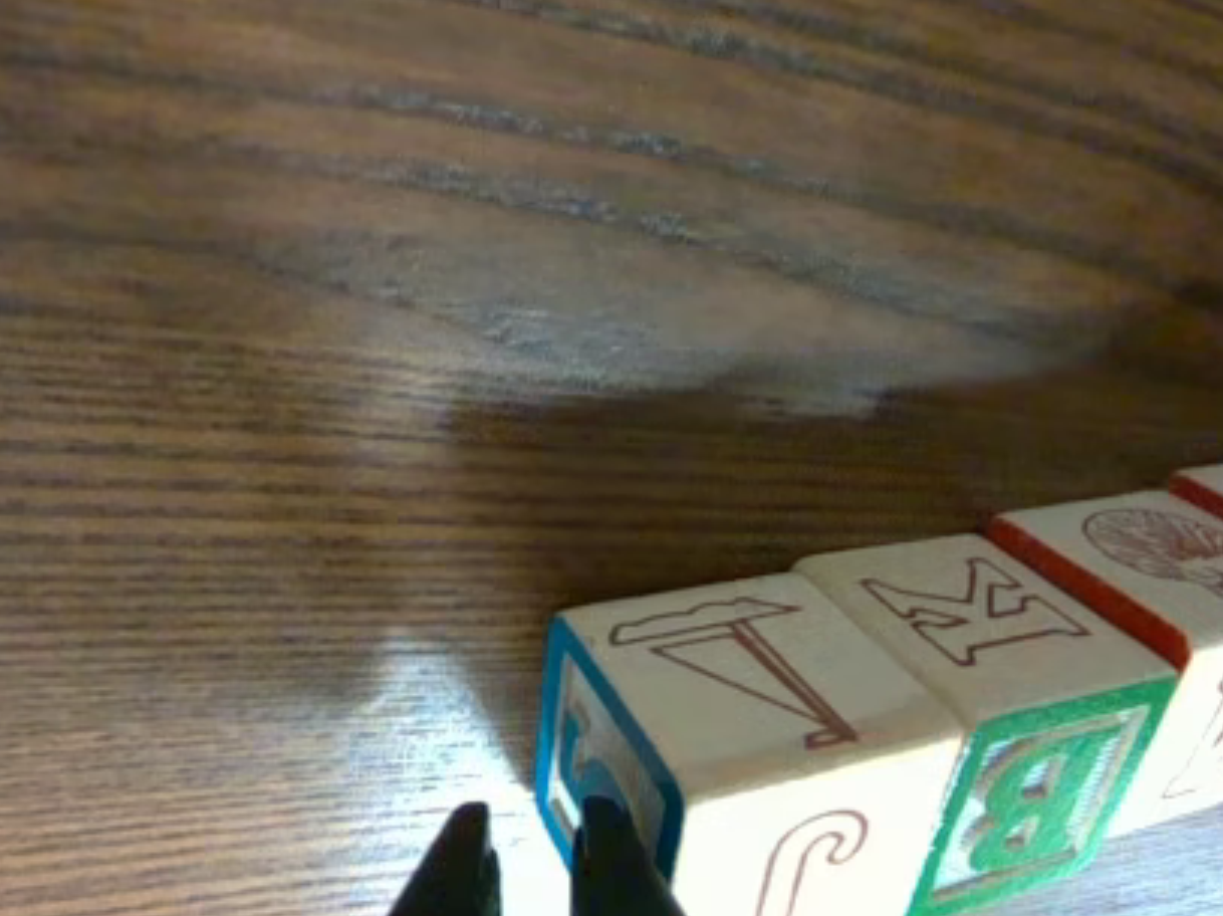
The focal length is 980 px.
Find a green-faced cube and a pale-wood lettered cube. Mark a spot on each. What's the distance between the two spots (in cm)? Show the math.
Green-faced cube: pixel (1046, 682), depth ≈ 9.9 cm
Pale-wood lettered cube: pixel (739, 718), depth ≈ 9.1 cm
Difference in the image plane ≈ 3.3 cm
Depth difference = 9.9 - 9.1 = 0.8 cm
Total distance = √(difference in the image plane² + depth difference²) = √(3.3² + 0.8²) = 3.4 cm
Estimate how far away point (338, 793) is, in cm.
10.7
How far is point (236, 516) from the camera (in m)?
0.088
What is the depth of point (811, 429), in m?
0.108
